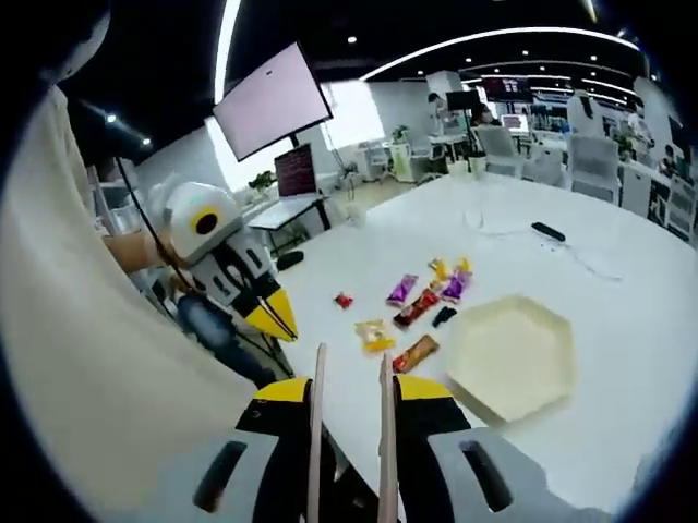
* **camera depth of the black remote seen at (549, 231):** 45 cm.
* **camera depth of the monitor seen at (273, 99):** 69 cm.
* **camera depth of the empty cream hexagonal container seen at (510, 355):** 27 cm.
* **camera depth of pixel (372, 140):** 460 cm.
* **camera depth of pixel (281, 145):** 395 cm.
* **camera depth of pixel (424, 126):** 501 cm.
